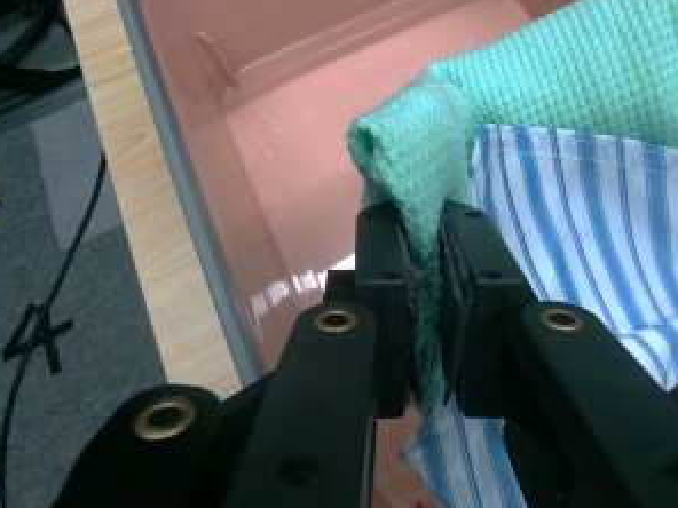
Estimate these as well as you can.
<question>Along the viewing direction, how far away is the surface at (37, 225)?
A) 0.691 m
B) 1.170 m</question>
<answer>B) 1.170 m</answer>
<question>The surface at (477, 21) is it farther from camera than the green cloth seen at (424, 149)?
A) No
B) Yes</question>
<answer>B) Yes</answer>
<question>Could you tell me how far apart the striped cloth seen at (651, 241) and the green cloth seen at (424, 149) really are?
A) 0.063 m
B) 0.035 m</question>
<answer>A) 0.063 m</answer>
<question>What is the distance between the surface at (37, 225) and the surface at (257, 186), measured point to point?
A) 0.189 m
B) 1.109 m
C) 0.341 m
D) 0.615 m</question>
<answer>B) 1.109 m</answer>
